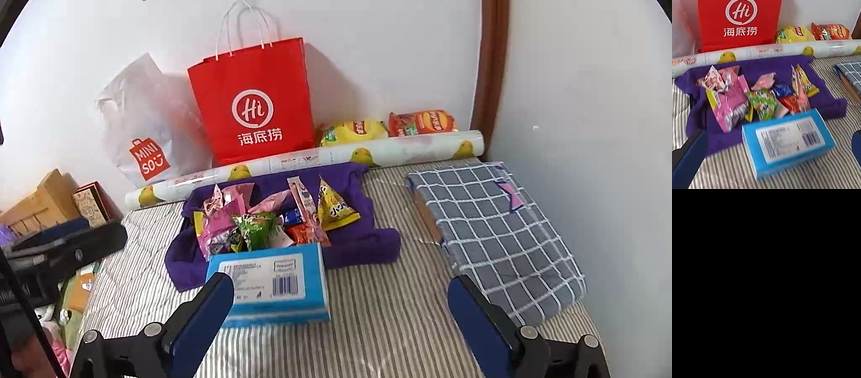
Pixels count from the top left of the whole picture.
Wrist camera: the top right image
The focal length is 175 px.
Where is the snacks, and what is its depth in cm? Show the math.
Location: (755, 97)
Edge pixels: (753, 109), (775, 96)
Apparent size = sqrt((775 - 753)^2 + (109 - 96)^2) = 26 px
Physical size ≈ 5.3 cm
Distance from the camera = focal length * physical size / apparent size = 175 * 5.3 / 26 = 35.7 cm
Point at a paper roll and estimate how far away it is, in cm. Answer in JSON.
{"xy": [743, 58], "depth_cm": 46.4}
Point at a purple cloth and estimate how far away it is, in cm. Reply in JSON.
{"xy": [828, 105], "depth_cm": 40.5}
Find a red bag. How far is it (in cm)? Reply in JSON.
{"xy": [740, 6], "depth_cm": 41.6}
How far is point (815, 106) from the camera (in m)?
0.42
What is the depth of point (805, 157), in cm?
28.8
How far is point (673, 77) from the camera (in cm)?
40.5
